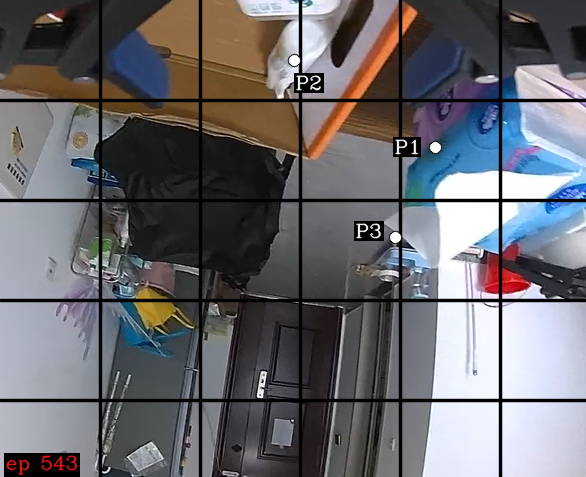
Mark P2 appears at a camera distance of 27 centimeters.
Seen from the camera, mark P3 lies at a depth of 259 centimeters.
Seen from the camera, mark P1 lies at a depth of 28 centimeters.
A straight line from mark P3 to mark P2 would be 241 centimeters long.
